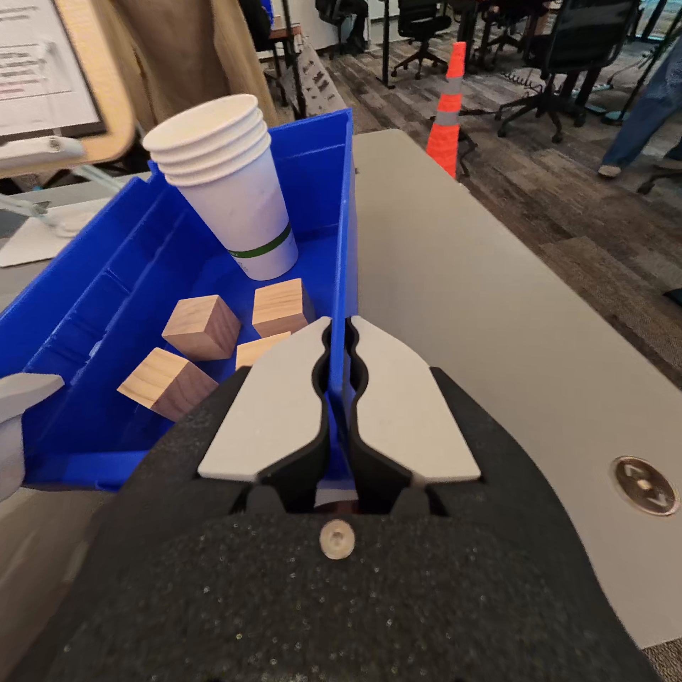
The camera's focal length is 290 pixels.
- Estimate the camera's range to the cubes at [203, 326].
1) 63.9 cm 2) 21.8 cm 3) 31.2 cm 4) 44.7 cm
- 2)
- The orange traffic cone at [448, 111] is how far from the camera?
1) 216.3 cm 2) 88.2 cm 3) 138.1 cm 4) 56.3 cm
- 3)
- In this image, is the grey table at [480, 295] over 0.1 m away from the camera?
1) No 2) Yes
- 2)
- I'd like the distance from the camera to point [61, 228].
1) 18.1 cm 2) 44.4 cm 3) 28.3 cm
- 2)
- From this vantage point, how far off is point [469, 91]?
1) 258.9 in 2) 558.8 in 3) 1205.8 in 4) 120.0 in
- 4)
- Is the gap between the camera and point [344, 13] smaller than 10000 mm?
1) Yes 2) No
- 1)
